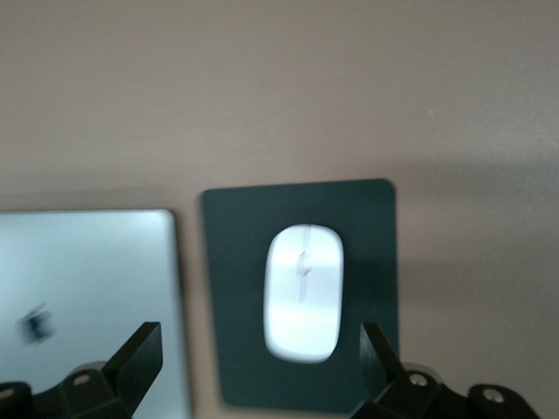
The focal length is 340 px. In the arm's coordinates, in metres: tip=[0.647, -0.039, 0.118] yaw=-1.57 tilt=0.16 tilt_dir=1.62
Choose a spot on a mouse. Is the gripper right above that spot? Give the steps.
Mouse: pixel (303, 292)
Going straight down, the gripper lands at: (291, 277)
Error right in the picture ≈ 0.010 m
Error up in the picture ≈ -0.012 m
Picture right, in the arm's axes = (cos(yaw), sin(yaw)) = (cos(-1.57), sin(-1.57)) = (0.001, -1.000)
Picture up, in the arm's axes = (-sin(yaw), cos(yaw)) = (1.000, 0.001)
Move = error right × picture right + error up × picture up = 0.010 × (0.001, -1.000) + (-0.012) × (1.000, 0.001) = (-0.012, -0.010) m
New position = tip + move = (0.647, -0.039) + (-0.012, -0.010) = (0.635, -0.049) m
Distance to move = √((-0.012)² + (-0.010)²) = 0.016 m
Lined up (within 0.02 m)? 0.016 < 0.02, so yes
